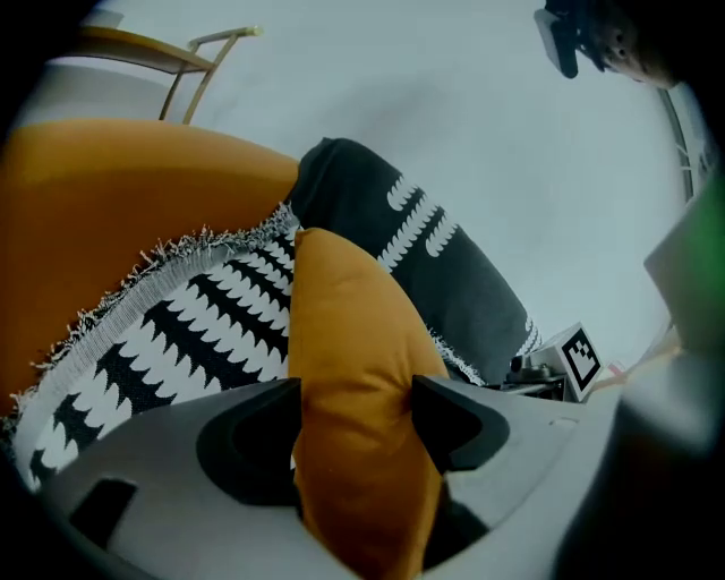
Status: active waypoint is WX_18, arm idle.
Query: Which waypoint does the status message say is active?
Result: WX_18.
Query: which is nearer, the spot at pixel column 446, row 218 or the spot at pixel column 231, row 290
Result: Comparing the spot at pixel column 446, row 218 and the spot at pixel column 231, row 290, the smaller distance from the camera belongs to the spot at pixel column 231, row 290.
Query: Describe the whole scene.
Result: A gripper is at an orange cushion, beside a larger orange piece of furniture draped with a fringed black and white patterned cloth. Part of a wooden piece of furniture shows at the upper left against a pale background. A white block with a black square marker is on the right.
Query: What's the distance from my viewpoint to the point located at column 453, row 272?
Result: The point located at column 453, row 272 sits 39.3 centimetres from the camera.
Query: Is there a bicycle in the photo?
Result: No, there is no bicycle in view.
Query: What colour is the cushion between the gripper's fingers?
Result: Orange.
Query: Can you estimate how far the spot at pixel column 359, row 182 is from the point located at column 453, row 272?
Result: The real-world distance between the point located at column 453, row 272 and the spot at pixel column 359, row 182 is approximately 30.4 centimetres.
